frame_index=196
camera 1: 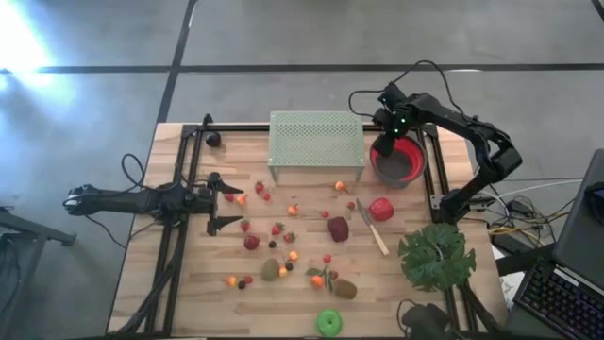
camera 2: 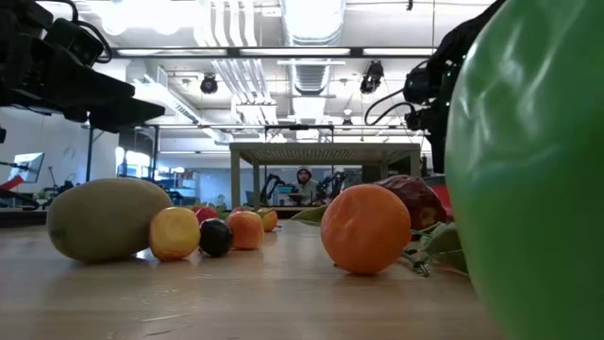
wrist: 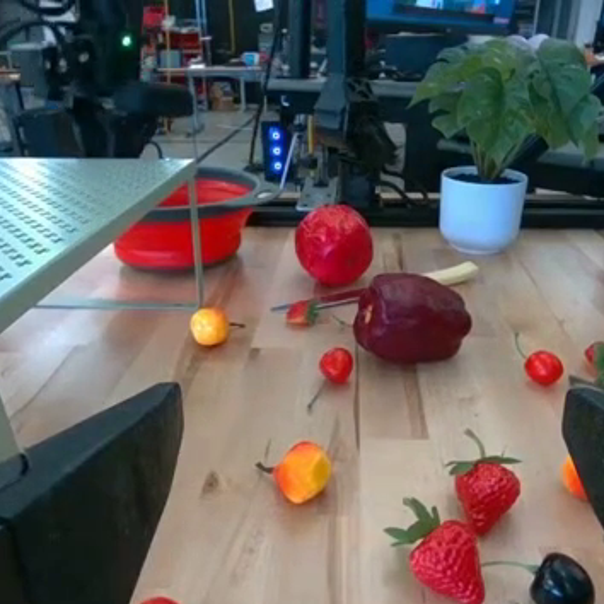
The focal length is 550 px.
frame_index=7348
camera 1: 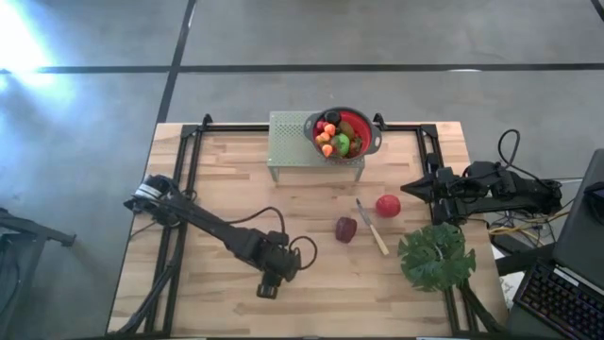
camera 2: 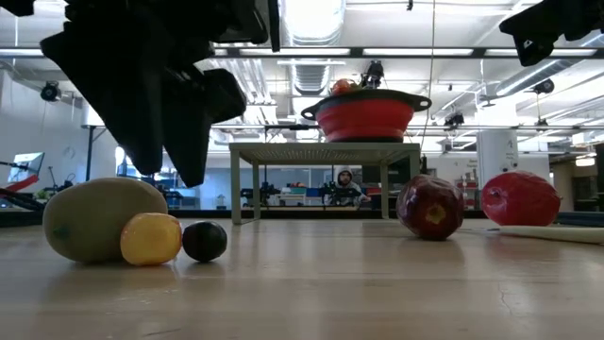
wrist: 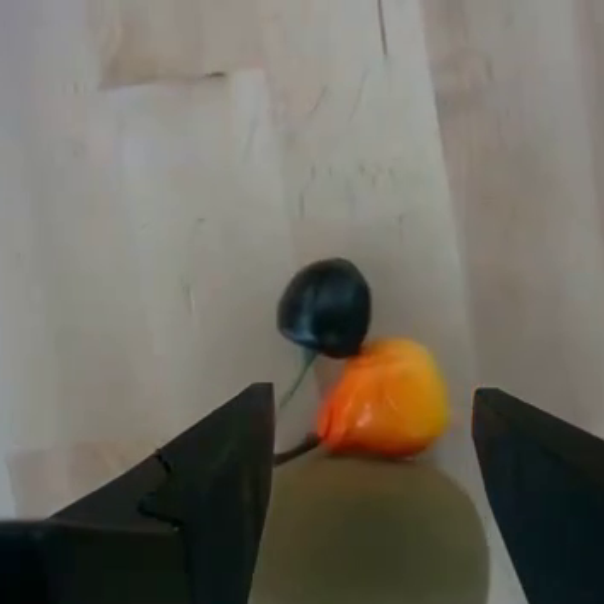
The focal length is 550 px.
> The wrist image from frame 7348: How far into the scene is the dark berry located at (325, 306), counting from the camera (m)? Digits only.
0.135
